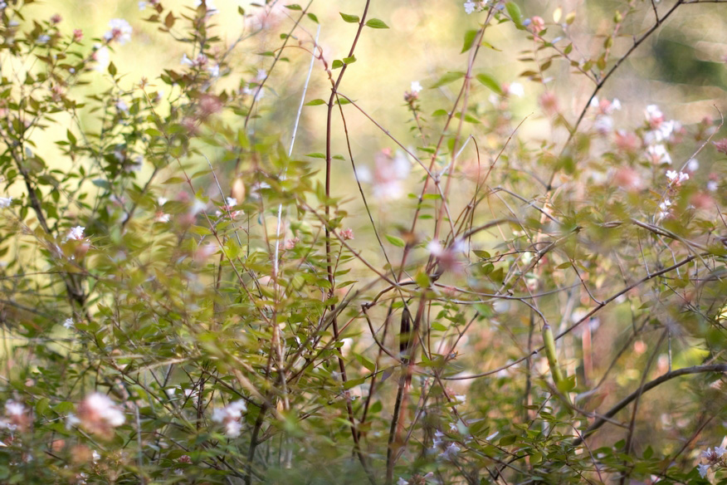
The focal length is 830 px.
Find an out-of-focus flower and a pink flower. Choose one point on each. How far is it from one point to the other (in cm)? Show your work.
Out-of-focus flower: at (387, 174), depth ~ 70.2 cm
Pink flower: at (100, 414), depth ~ 65.9 cm
Difference across the image ~ 30.2 cm
Depth difference = 70.2 - 65.9 = 4.3 cm
Straight-line distance = sqrt(difference across the image**2 + depth difference**2) = sqrt(30.2**2 + 4.3**2) = 30.5 cm
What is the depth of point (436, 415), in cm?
86.2
